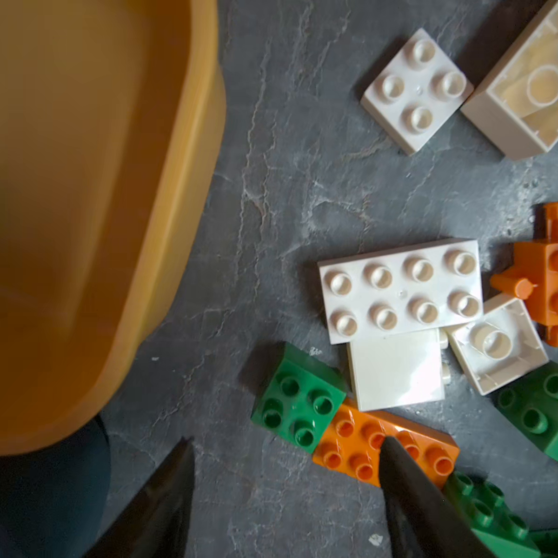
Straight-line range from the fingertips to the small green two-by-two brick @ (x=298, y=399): 4 cm.
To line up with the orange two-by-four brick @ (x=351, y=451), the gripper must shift right.
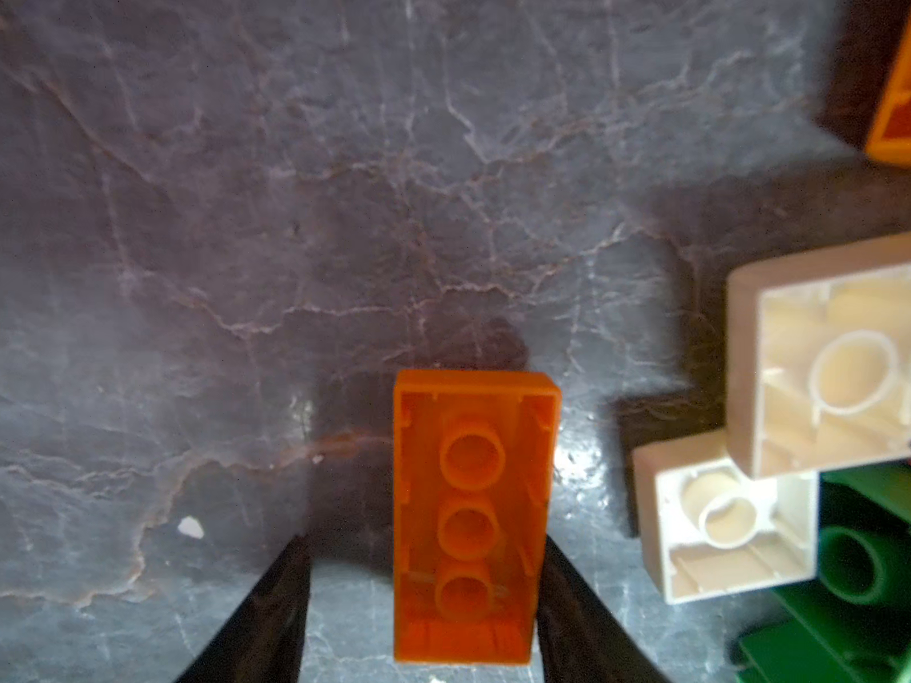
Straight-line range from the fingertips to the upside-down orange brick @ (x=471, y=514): 2 cm.
